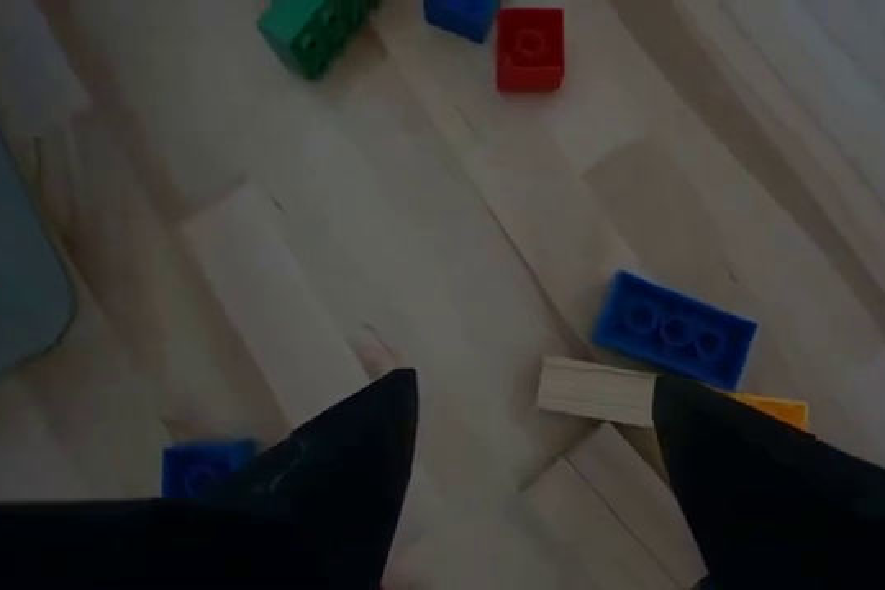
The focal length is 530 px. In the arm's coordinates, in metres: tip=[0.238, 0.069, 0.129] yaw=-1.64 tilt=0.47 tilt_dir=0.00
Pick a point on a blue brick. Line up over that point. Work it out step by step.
Blue brick: at (659, 326)
Going straight down, the gripper lands at: (525, 370)
Error right in the image: about 0.059 m
Error up in the image: about 0.020 m
Image right, in the arm's axes = (cos(yaw), sin(yaw)) = (cos(-1.64), sin(-1.64)) = (-0.069, -0.998)
Image up, in the arm's axes = (-sin(yaw), cos(yaw)) = (0.998, -0.069)
Move = error right * image right + error up * image up = 0.059 * (-0.069, -0.998) + 0.020 * (0.998, -0.069) = (0.016, -0.060) m
Target = tip + move = (0.238, 0.069) + (0.016, -0.060) = (0.254, 0.009) m
Distance to move = sqrt(0.016^2 + (-0.060)^2) = 0.062 m
Lined up before moving (within 0.02 m)? 0.062 >= 0.02, so no
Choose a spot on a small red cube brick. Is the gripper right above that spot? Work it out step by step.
Small red cube brick: at (531, 66)
Going straight down, the gripper lands at: (525, 370)
Error right in the image: about 0.002 m
Error up in the image: about 0.142 m
Image right, in the arm's axes = (cos(yaw), sin(yaw)) = (cos(-1.64), sin(-1.64)) = (-0.069, -0.998)
Image up, in the arm's axes = (-sin(yaw), cos(yaw)) = (0.998, -0.069)
Move = error right * image right + error up * image up = 0.002 * (-0.069, -0.998) + 0.142 * (0.998, -0.069) = (0.142, -0.012) m
Target = tip + move = (0.238, 0.069) + (0.142, -0.012) = (0.380, 0.057) m
Distance to move = sqrt(0.142^2 + (-0.012)^2) = 0.143 m
Lined up (within 0.02 m)? 0.143 >= 0.02, so no
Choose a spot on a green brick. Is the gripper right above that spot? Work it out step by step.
Green brick: at (307, 27)
Going straight down, the gripper lands at: (525, 370)
Error right in the image: about -0.100 m
Error up in the image: about 0.155 m
Image right, in the arm's axes = (cos(yaw), sin(yaw)) = (cos(-1.64), sin(-1.64)) = (-0.069, -0.998)
Image up, in the arm's axes = (-sin(yaw), cos(yaw)) = (0.998, -0.069)
Move = error right * image right + error up * image up = -0.100 * (-0.069, -0.998) + 0.155 * (0.998, -0.069) = (0.162, 0.089) m
Target = tip + move = (0.238, 0.069) + (0.162, 0.089) = (0.400, 0.158) m
Distance to move = sqrt(0.162^2 + 0.089^2) = 0.185 m
Lined up (within 0.02 m)? 0.185 >= 0.02, so no
